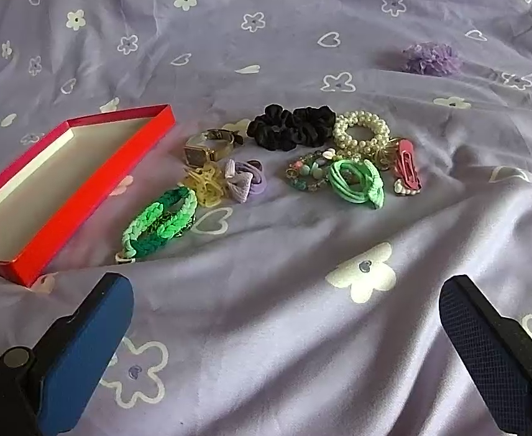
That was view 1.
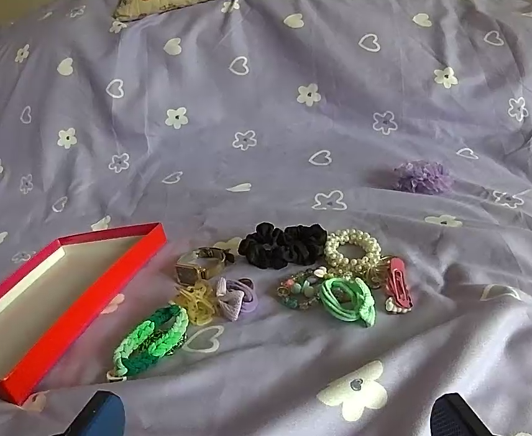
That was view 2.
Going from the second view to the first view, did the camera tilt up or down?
Down.
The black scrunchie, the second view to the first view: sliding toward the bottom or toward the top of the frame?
Toward the top.
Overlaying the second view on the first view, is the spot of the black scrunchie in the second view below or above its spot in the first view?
Below.
